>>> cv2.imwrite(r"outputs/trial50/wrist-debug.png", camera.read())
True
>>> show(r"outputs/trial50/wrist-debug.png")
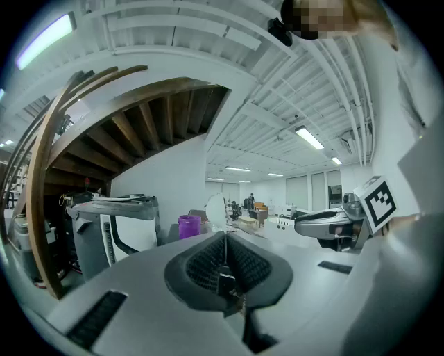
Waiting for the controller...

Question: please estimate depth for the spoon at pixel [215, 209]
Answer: About 0.13 metres

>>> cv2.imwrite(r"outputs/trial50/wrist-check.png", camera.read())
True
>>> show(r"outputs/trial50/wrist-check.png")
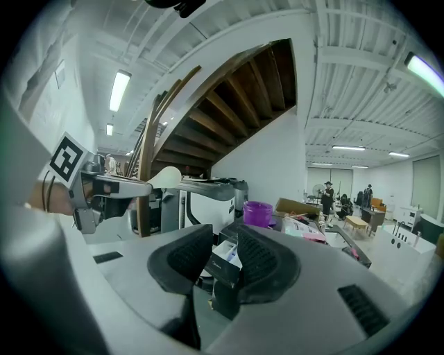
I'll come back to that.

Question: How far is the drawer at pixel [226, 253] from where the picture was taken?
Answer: About 0.45 metres

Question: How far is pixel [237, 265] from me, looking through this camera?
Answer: About 0.36 metres

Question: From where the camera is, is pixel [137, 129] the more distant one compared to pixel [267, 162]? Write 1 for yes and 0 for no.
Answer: 1

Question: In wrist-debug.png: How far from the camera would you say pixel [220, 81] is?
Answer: About 0.90 metres

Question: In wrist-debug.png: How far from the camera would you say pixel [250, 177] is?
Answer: About 5.76 metres

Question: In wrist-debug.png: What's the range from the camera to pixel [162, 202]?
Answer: About 1.74 metres

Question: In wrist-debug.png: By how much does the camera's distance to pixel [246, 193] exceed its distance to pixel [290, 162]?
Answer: About 2.39 metres

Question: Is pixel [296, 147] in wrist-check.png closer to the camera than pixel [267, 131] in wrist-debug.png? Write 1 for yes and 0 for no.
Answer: 1

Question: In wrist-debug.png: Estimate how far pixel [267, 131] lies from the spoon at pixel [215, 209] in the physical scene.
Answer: About 2.51 metres

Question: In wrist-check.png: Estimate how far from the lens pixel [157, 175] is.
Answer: About 0.20 metres

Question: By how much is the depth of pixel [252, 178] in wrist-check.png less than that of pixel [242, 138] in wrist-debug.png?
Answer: 0.64 metres

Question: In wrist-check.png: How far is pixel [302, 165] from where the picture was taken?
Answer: About 1.64 metres

